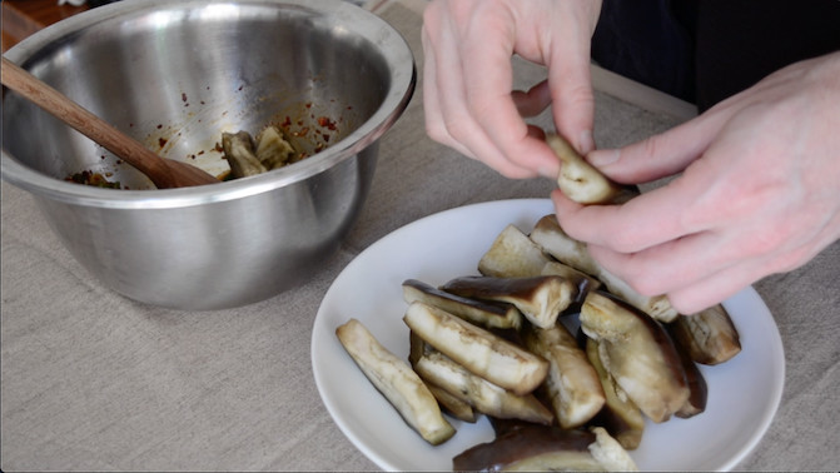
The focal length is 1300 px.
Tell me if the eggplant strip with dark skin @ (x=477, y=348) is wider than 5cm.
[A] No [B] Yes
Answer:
A
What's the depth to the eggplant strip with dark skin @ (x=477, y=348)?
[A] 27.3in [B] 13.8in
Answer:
A
